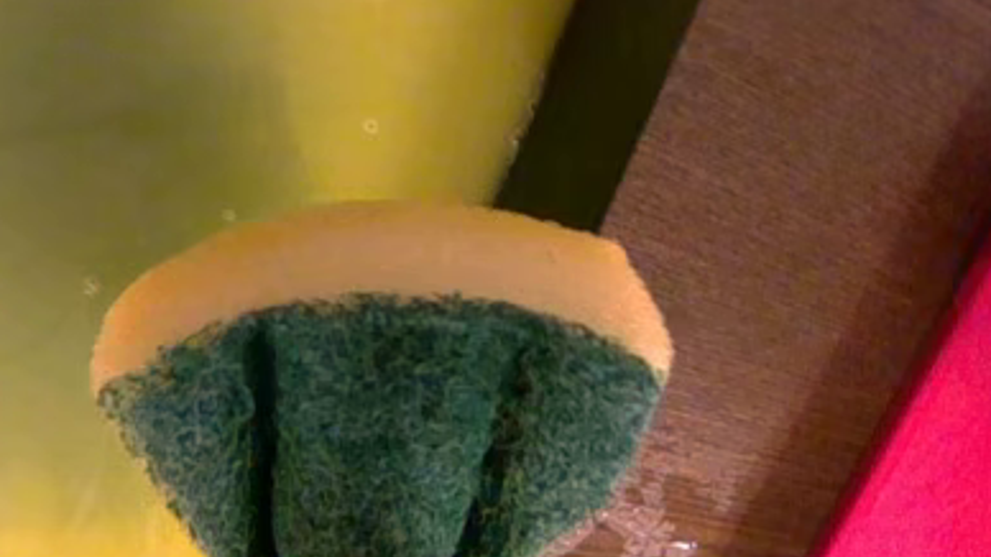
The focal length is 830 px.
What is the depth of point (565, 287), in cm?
7.0
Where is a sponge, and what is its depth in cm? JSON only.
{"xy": [376, 369], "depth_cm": 6.8}
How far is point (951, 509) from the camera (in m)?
0.225
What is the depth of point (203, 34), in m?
0.157
